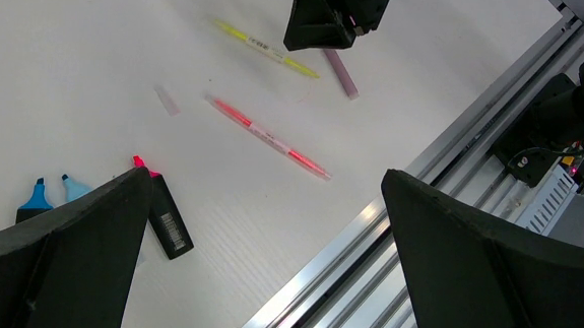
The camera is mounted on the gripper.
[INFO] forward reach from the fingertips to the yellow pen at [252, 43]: 28.2 centimetres
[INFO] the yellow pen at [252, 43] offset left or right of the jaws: Left: 2.6 centimetres
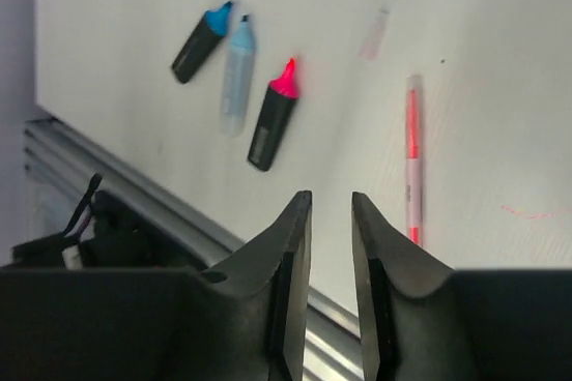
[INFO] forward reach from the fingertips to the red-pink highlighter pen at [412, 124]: 10.7 centimetres
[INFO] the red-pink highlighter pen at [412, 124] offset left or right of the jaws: Right: 5.4 centimetres
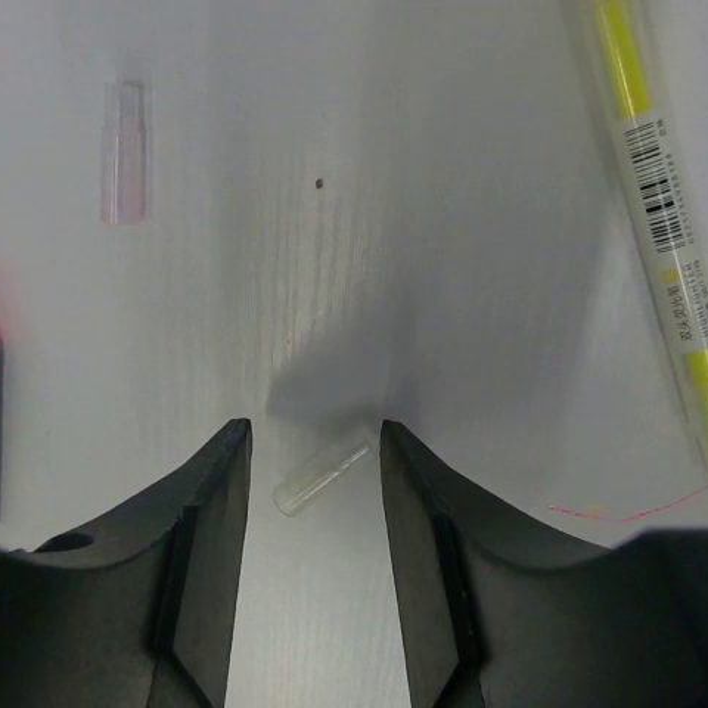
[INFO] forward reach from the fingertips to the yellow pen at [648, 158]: 2.0 centimetres
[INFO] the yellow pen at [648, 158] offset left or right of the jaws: Right: 6.5 centimetres
